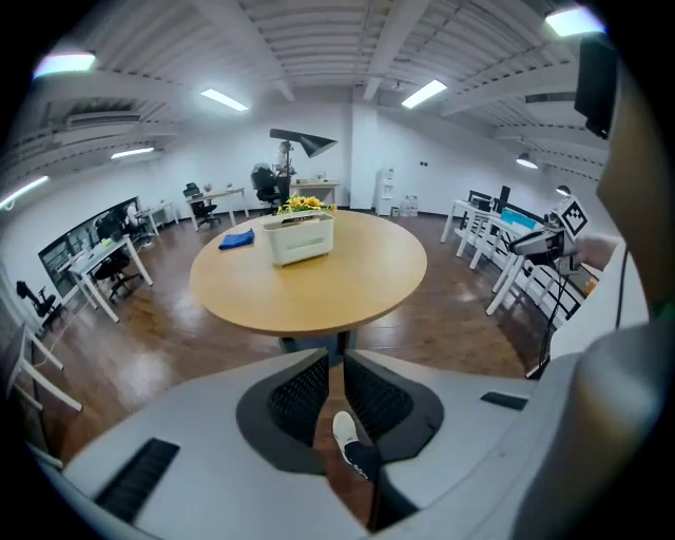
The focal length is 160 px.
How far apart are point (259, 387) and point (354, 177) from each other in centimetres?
444.6

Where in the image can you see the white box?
[299,235]

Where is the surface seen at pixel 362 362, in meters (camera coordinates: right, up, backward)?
(0.014, -0.060, -0.090)

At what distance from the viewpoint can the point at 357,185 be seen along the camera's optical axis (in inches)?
152.72

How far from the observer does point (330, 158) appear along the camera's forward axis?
12.039ft

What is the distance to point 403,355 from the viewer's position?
94.4cm

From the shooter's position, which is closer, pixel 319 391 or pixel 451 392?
pixel 451 392

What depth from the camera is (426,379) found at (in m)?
0.06

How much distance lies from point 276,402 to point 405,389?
0.06 m

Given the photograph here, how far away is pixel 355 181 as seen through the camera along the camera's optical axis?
151.45 inches

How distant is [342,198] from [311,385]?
447.3 centimetres

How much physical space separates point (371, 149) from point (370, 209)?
1.59 m

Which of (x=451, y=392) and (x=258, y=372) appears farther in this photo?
(x=258, y=372)

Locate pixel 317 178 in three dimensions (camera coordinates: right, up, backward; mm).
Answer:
(-552, 2318, -3867)

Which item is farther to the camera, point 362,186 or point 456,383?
point 362,186

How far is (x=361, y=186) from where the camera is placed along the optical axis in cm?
389.5

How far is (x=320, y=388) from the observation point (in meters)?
0.09

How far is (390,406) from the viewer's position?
2.36 inches
